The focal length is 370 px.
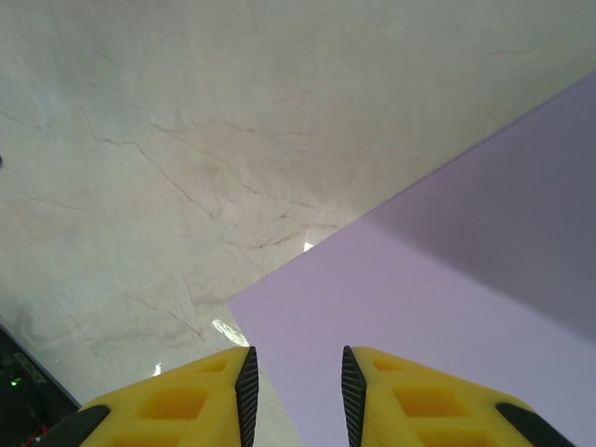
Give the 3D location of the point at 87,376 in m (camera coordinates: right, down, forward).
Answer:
(-0.161, 0.117, 0.278)

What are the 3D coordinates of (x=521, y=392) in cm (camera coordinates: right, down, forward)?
(7.0, 5.3, 11.6)

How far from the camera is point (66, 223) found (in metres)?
0.239

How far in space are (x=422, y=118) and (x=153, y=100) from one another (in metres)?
0.122

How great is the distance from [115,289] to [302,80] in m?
0.176

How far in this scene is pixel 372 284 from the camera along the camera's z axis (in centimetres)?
13.3

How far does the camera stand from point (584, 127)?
9.2cm

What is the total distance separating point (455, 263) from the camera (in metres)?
0.117

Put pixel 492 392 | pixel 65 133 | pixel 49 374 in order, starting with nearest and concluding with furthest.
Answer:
1. pixel 492 392
2. pixel 65 133
3. pixel 49 374

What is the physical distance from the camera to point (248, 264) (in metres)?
0.163

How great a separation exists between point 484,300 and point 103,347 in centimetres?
24.5

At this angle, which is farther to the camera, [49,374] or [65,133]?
[49,374]

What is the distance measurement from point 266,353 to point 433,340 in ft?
0.254

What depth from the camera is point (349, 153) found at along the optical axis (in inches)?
4.97

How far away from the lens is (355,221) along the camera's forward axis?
13.1cm

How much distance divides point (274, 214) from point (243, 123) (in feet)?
0.125

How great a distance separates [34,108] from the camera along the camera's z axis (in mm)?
225

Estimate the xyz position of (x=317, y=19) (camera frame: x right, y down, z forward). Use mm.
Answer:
(6, -67, 121)

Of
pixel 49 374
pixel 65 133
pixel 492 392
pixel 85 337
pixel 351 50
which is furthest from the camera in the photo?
pixel 49 374

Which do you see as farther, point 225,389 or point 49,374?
point 49,374

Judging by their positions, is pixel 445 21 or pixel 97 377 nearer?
pixel 445 21

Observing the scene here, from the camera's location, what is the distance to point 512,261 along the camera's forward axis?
4.25 inches

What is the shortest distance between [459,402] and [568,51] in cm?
8.6
